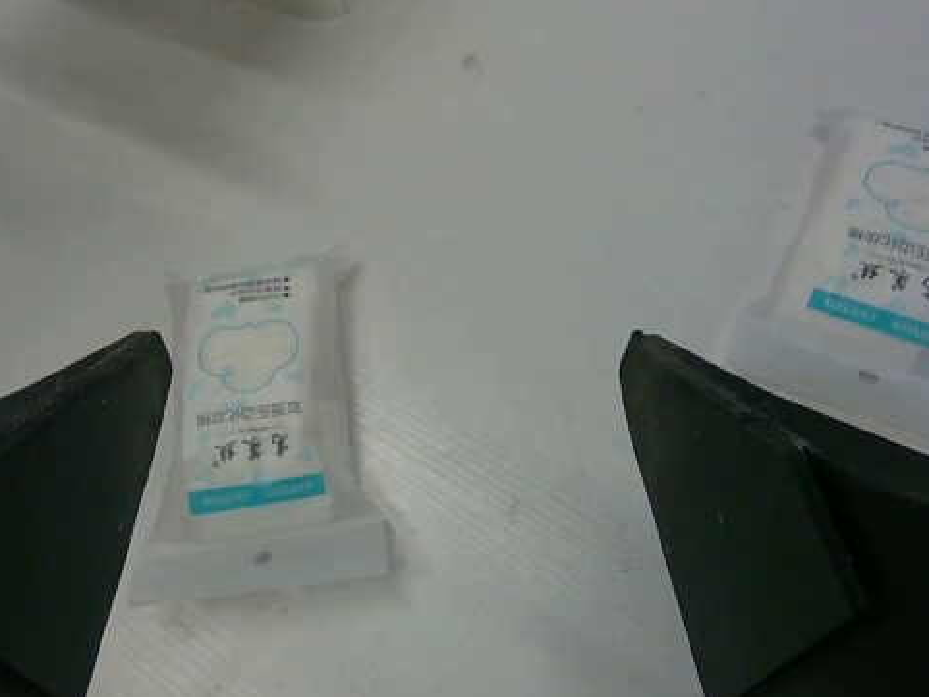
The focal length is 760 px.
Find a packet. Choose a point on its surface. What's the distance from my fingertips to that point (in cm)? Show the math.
Where the fingertips would meet: pixel (389, 348), depth ≈ 14.9 cm
Packet: pixel (265, 510), depth ≈ 32.8 cm
Ahead = object depth − fingertip depth = 32.8 − 14.9 = 17.9 cm
Right of the fingertips ≈ -5.3 cm
Down from the fingertips ≈ 9.5 cm
Total distance = √(ahead² + right² + down²) = √(17.9² + (-5.3)² + 9.5²) = 20.9 cm
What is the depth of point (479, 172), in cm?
44.1
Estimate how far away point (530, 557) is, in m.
0.334
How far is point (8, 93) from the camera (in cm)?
53.8
